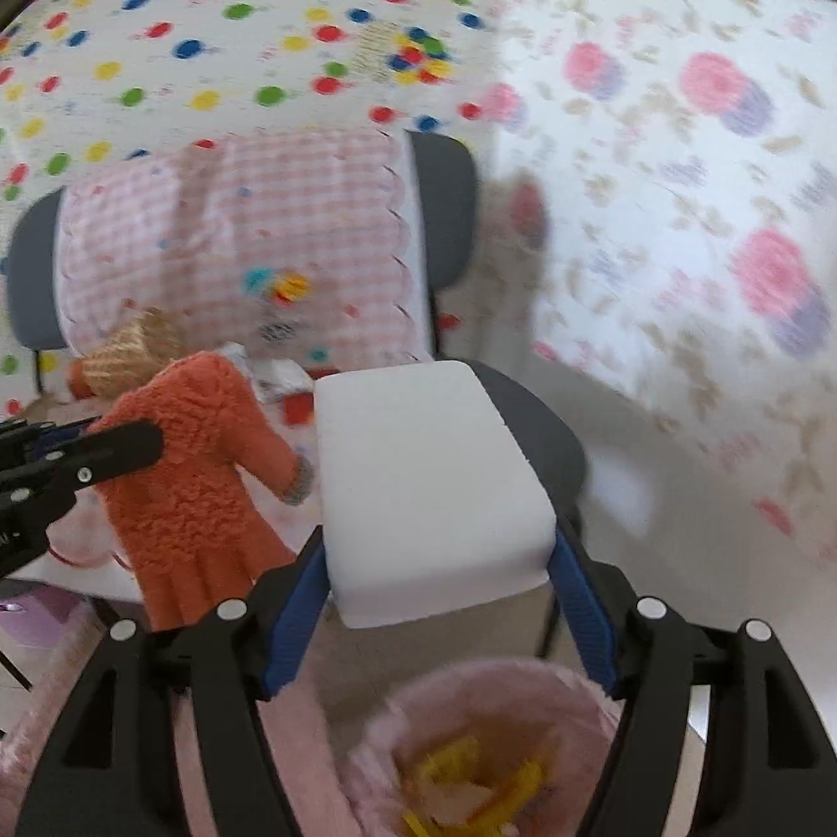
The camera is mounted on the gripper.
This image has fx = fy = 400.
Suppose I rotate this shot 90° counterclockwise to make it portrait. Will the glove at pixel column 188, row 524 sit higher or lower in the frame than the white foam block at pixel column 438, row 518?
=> lower
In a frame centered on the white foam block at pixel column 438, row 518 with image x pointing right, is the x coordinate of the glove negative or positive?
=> negative
